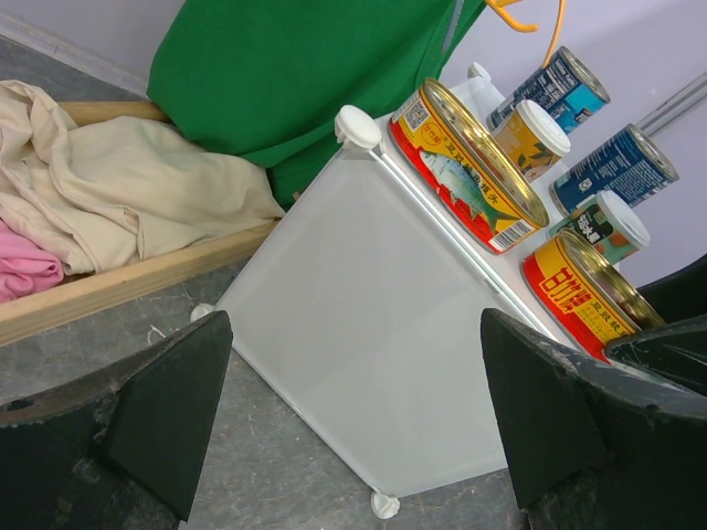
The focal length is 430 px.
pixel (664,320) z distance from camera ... 0.361 m
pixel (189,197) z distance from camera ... 0.497 m
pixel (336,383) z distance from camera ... 0.446 m
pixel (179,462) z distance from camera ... 0.110 m
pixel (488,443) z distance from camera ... 0.389 m
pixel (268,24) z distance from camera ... 0.454 m
